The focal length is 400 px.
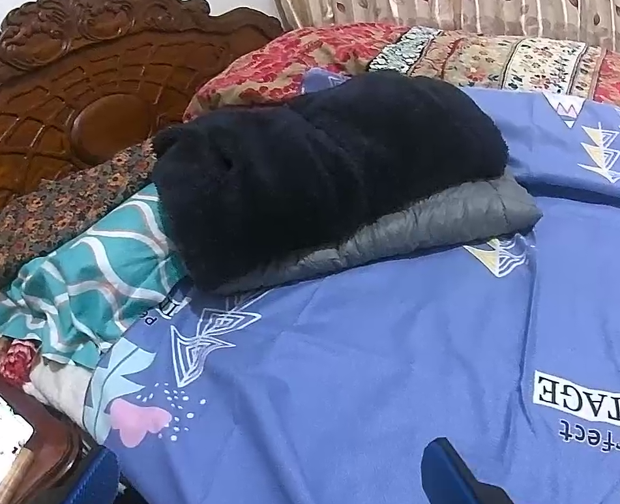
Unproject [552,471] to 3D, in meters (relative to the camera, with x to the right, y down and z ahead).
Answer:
(0.188, 0.148, 0.226)

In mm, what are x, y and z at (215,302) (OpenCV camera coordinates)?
(-122, 64, 505)

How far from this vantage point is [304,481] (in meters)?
0.255

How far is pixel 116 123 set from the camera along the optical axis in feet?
2.782

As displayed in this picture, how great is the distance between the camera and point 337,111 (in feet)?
1.768

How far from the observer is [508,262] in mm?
452

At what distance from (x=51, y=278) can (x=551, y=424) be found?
23.31 inches

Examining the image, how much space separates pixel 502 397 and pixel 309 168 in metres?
0.327

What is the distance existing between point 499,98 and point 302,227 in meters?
0.472

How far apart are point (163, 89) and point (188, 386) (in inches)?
33.48

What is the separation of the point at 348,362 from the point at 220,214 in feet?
0.719

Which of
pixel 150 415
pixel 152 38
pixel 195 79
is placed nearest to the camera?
pixel 150 415

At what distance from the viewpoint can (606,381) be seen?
279 millimetres

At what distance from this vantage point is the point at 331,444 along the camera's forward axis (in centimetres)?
29.1

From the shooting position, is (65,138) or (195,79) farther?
(195,79)

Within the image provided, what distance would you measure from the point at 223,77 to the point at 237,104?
95 mm

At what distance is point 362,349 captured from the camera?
1.241 ft

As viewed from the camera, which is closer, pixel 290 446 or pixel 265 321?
pixel 290 446

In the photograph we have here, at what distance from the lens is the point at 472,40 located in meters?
0.724

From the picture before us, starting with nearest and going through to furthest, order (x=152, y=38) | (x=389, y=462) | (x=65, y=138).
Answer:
(x=389, y=462) < (x=65, y=138) < (x=152, y=38)

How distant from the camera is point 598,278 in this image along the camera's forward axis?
39.3cm

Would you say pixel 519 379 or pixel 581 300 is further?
pixel 581 300

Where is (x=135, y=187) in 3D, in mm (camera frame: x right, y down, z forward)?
(-268, -112, 588)
